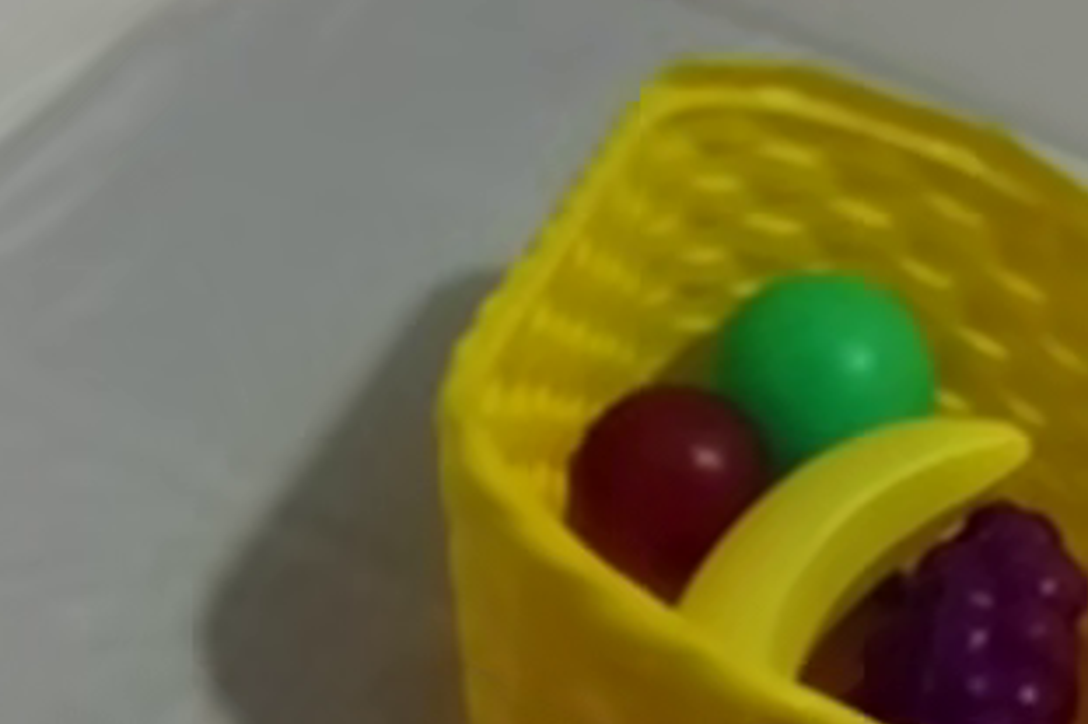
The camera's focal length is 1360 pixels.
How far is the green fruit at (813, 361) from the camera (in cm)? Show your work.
Actual size ≈ 5.8 cm
Endpoints: (727, 397), (915, 320)
Size in the image = sqrt((915 - 727)^2 + (397 - 320)^2) = 203 px
Depth = focal length * actual size / size in the image = 1360 * 5.8 / 203 = 38.9 cm
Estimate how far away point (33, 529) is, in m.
0.335
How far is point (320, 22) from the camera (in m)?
0.576
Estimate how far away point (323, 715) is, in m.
0.315
